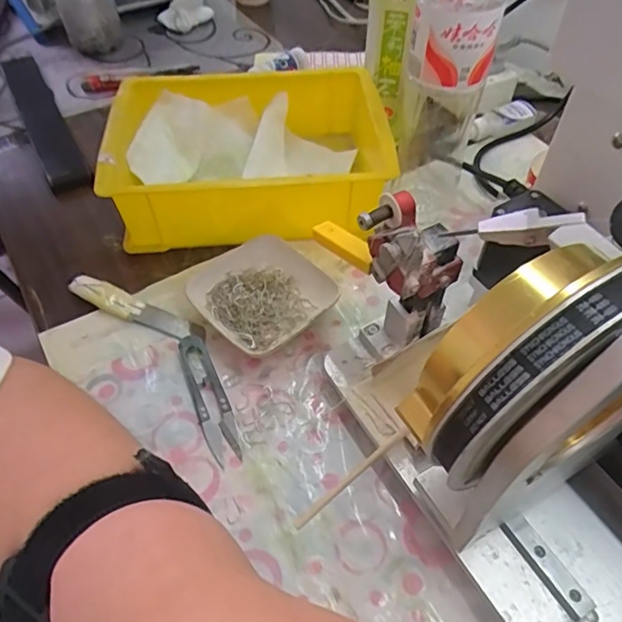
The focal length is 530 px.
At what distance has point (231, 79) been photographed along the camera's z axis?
0.504 meters

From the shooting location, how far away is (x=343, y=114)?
54.4 cm

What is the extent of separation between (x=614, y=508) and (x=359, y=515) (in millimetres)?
148

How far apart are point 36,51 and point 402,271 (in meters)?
0.631

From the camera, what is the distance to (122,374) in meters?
0.390

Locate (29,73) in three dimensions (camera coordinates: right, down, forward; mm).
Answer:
(-340, -287, 638)

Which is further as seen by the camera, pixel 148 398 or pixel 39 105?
pixel 39 105

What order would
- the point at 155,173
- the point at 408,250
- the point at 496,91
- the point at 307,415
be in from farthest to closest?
the point at 496,91 > the point at 155,173 > the point at 307,415 > the point at 408,250

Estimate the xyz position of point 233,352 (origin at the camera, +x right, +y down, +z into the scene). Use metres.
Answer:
(-0.058, 0.031, 0.393)

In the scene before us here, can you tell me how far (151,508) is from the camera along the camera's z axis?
0.179m

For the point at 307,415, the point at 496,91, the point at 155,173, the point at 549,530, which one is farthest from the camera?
the point at 496,91

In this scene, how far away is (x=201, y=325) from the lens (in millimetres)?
420

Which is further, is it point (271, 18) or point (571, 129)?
point (271, 18)

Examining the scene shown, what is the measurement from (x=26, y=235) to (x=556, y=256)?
0.475 metres

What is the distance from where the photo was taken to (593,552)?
29.5 centimetres

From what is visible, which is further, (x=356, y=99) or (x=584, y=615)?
(x=356, y=99)

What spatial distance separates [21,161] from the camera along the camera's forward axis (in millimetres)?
553

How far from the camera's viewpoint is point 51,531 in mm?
178

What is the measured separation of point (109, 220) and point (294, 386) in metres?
0.232

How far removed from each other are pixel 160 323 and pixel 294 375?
119mm

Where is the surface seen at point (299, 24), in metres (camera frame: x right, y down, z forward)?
(-0.018, -0.441, 0.812)

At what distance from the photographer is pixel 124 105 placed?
0.475 meters

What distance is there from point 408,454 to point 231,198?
0.240m
